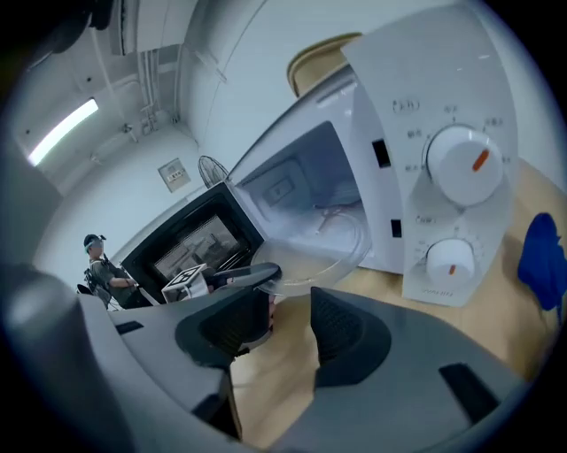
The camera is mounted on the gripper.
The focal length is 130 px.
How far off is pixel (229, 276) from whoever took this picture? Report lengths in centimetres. 18.3
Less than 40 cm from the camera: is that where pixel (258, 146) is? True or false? True
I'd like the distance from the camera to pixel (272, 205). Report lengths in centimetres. 40.5
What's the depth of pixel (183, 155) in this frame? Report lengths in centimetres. 200.5
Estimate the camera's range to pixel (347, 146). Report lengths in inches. 4.1
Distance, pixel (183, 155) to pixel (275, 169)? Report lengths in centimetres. 263.0
